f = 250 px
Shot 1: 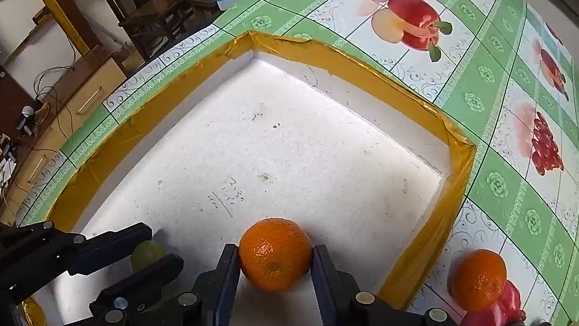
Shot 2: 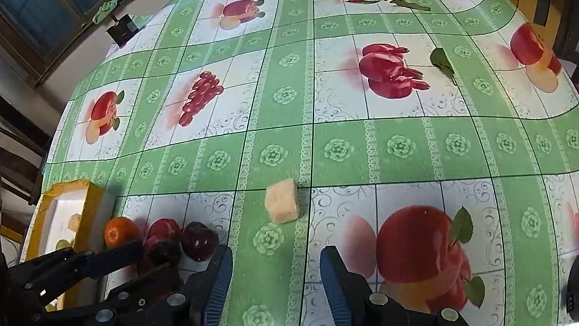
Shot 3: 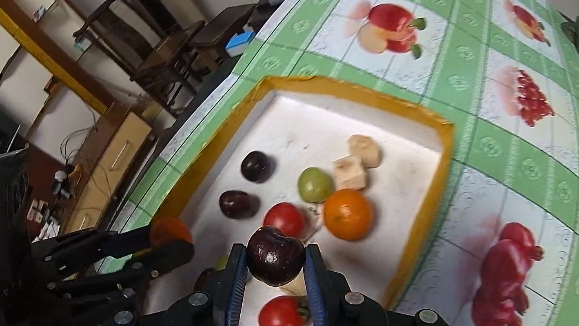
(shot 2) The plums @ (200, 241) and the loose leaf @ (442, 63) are 28 centimetres apart.
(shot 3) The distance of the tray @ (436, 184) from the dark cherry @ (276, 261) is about 12 centimetres.
